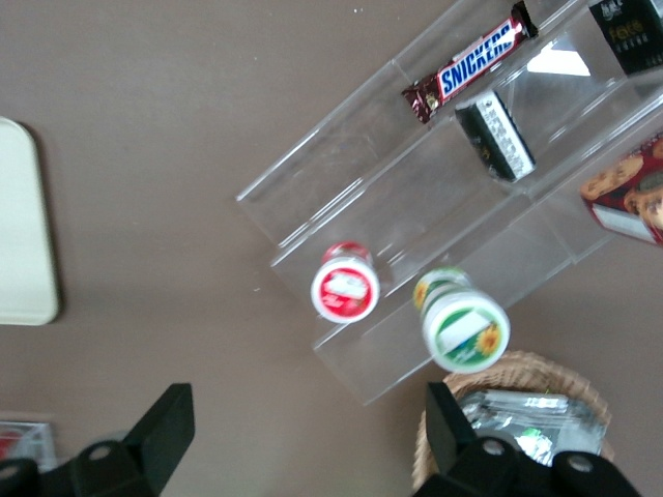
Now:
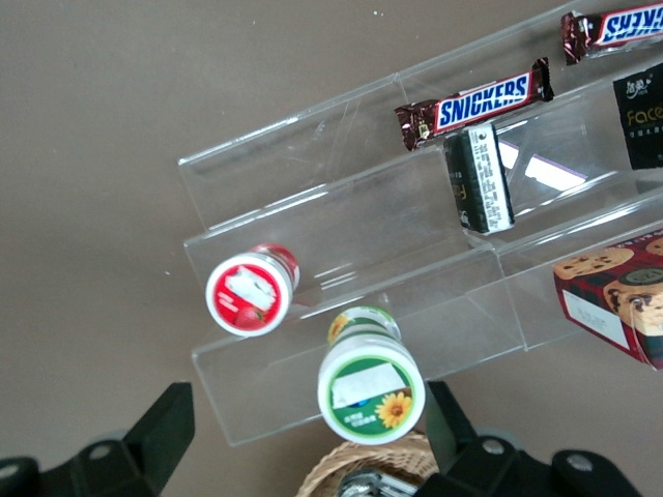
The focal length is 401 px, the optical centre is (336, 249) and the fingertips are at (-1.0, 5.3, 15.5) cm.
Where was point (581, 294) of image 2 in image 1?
[607, 209]
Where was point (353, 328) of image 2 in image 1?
[435, 292]
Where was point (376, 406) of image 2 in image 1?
[473, 344]
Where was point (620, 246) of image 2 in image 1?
[631, 157]
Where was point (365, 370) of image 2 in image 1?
[458, 321]
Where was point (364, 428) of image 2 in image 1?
[468, 362]
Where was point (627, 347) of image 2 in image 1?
[654, 242]
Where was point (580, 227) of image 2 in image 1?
[593, 151]
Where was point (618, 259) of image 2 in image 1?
[631, 171]
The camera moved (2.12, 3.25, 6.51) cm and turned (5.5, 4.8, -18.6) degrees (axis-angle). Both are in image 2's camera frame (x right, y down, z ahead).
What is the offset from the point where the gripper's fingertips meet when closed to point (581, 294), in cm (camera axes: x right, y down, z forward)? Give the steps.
In image 1: (607, 209)
Lens distortion: small
Corrected for the turn = (607, 209) rotated by (-5.5, -4.8, 18.6) degrees = (555, 327)
Shift in y = 327 - 294 = 33 px
Pixels from centre = 327 - 249 = 78 px
Depth = (focal length * move down - pixels from centre * move ahead) / shift = (401 * 3.25 - 78 * 6.51) / 33 = (1303.25 - 507.78) / 33 = 795.47 / 33 = 24.1 cm
Right of the camera: about 15.0 cm
Down from the camera: about 2.8 cm
From the fingertips = (right, down, depth) - fingertips = (15.0, 2.8, 24.1) - (-1.0, 5.3, 15.5) = (16.0, -2.5, 8.6) cm
Between the fingers? no
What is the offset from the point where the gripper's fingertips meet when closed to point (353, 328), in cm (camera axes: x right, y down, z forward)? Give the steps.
In image 1: (435, 292)
Lens distortion: small
Corrected for the turn = (435, 292) rotated by (-5.5, -4.8, 18.6) degrees = (377, 354)
Shift in y = 354 - 328 = 26 px
Pixels from centre = 354 - 249 = 105 px
Depth = (focal length * move down - pixels from centre * move ahead) / shift = (401 * 3.25 - 105 * 6.51) / 26 = (1303.25 - 683.55) / 26 = 619.7 / 26 = 23.8 cm
Right of the camera = (x - centre x) * depth / focal length = (353 - 336) * 23.8 / 401 = 1.0 cm
Down from the camera = (y - centre y) * depth / focal length = (328 - 249) * 23.8 / 401 = 4.7 cm
From the fingertips = (right, down, depth) - fingertips = (1.0, 4.7, 23.8) - (-1.0, 5.3, 15.5) = (2.0, -0.6, 8.3) cm
Between the fingers? no
